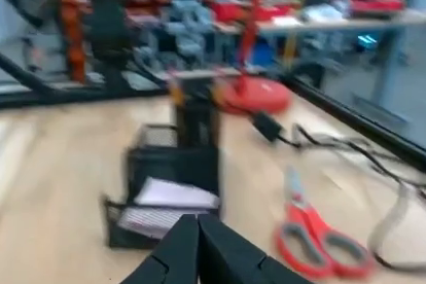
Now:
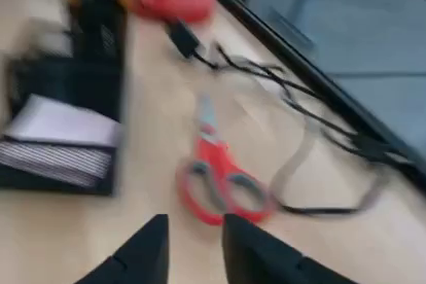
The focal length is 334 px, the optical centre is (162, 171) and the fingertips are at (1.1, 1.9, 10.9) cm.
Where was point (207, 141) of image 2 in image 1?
[297, 207]
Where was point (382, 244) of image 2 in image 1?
out of view
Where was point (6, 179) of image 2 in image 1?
[129, 240]
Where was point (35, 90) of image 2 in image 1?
[150, 172]
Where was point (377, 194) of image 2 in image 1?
out of view
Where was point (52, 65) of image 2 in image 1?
[162, 152]
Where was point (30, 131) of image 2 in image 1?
[147, 202]
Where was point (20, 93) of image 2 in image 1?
[138, 175]
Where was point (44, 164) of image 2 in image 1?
[158, 226]
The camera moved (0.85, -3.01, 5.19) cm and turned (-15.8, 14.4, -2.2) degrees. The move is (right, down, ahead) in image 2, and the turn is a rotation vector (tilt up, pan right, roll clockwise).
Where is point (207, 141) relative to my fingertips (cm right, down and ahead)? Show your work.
In image 1: (297, 207)
Lens distortion: small
Corrected for the turn = (297, 207) rotated by (15.8, -14.4, 2.2) degrees = (207, 118)
Disparity in y = 118 − 141 = -23 px
Pixels from centre = 118 − 171 = -53 px
Depth = (focal length × move down − pixels from centre × move ahead) ÷ disparity = (334 × (-3.01) − (-53) × 5.19) ÷ (-23) = (-1005.34 − (-275.07)) ÷ (-23) = -730.27 ÷ (-23) = 31.8 cm
Right of the camera = (x − centre x) × depth ÷ focal length = (207 − 162) × 31.8 ÷ 334 = 4.3 cm
Down from the camera = (y − centre y) × depth ÷ focal length = (141 − 171) × 31.8 ÷ 334 = -2.9 cm
Offset = (right, down, depth) − fingertips = (4.3, -2.9, 31.8) − (1.1, 1.9, 10.9) = (3.2, -4.8, 20.9) cm
Between the fingers? no
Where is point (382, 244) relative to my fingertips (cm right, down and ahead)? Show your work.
In image 1: out of view, so can't triangulate
Depth ≈ 26.1 cm
Right of the camera ≈ 17.4 cm
Down from the camera ≈ 5.8 cm
Offset = (right, down, depth) − fingertips = (17.4, 5.8, 26.1) − (1.1, 1.9, 10.9) = (16.3, 3.9, 15.2) cm
Between the fingers? no
